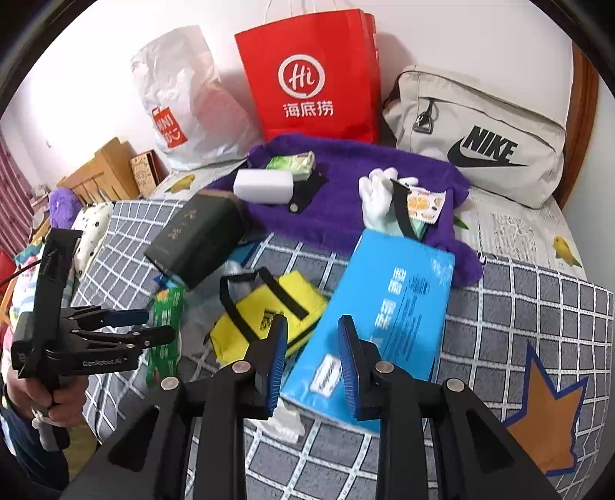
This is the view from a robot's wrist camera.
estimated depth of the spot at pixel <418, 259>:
176 millimeters
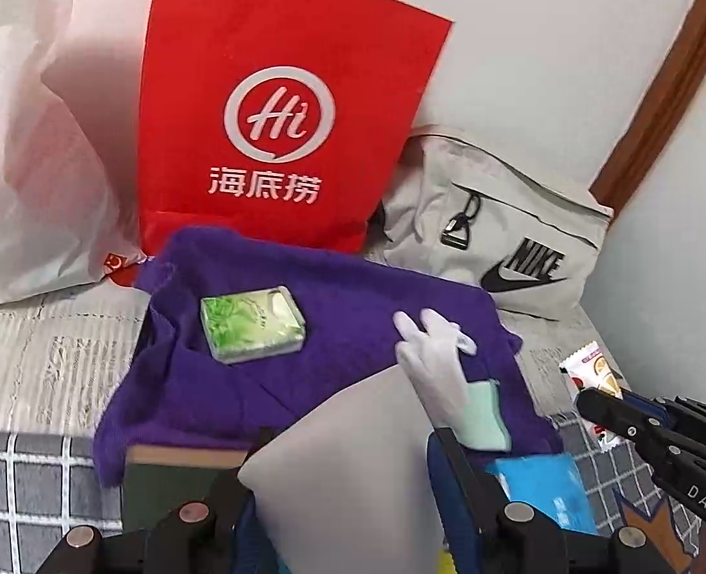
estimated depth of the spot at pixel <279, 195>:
344 millimeters
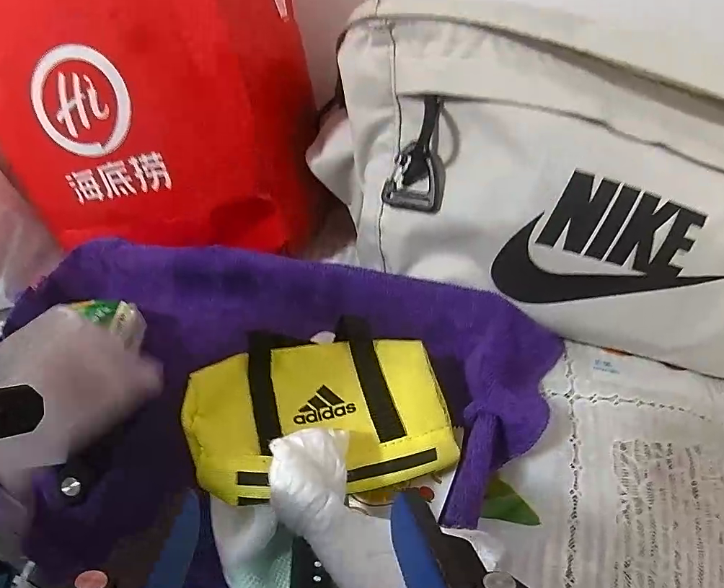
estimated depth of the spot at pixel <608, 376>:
228 millimeters
